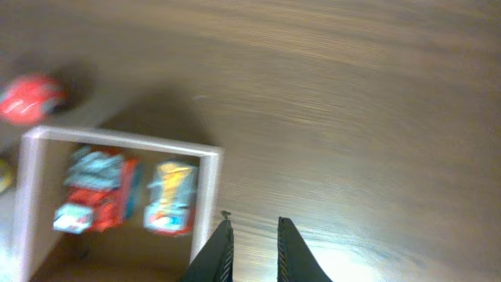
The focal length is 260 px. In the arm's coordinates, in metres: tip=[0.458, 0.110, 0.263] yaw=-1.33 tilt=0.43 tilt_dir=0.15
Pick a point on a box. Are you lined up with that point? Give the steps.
Box: pixel (126, 254)
Where the gripper would land: (241, 163)
Gap right in the picture ~ -0.166 m
Gap up in the picture ~ -0.130 m
Picture right, in the arm's axes = (cos(yaw), sin(yaw)) = (cos(-1.33), sin(-1.33)) = (0.238, -0.971)
Picture up, in the arm's axes = (-sin(yaw), cos(yaw)) = (0.971, 0.238)
Move = gap right * picture right + gap up * picture up = -0.166 * (0.238, -0.971) + (-0.130) * (0.971, 0.238) = (-0.166, 0.130) m
Goal = tip + move = (0.458, 0.110) + (-0.166, 0.130) = (0.292, 0.240) m
Length of the move = sqrt((-0.166)**2 + 0.130**2) = 0.211 m
Lined up (within 0.02 m)? 0.211 >= 0.02, so no
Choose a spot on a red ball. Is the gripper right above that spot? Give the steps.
Red ball: pixel (34, 95)
Where the gripper would land: (241, 163)
Gap right in the picture ~ -0.257 m
Gap up in the picture ~ 0.090 m
Picture right, in the arm's axes = (cos(yaw), sin(yaw)) = (cos(-1.33), sin(-1.33)) = (0.238, -0.971)
Picture up, in the arm's axes = (-sin(yaw), cos(yaw)) = (0.971, 0.238)
Move = gap right * picture right + gap up * picture up = -0.257 * (0.238, -0.971) + 0.090 * (0.971, 0.238) = (0.026, 0.271) m
Goal = tip + move = (0.458, 0.110) + (0.026, 0.271) = (0.484, 0.381) m
Length of the move = sqrt(0.026**2 + 0.271**2) = 0.272 m
Lined up (within 0.02 m)? 0.272 >= 0.02, so no
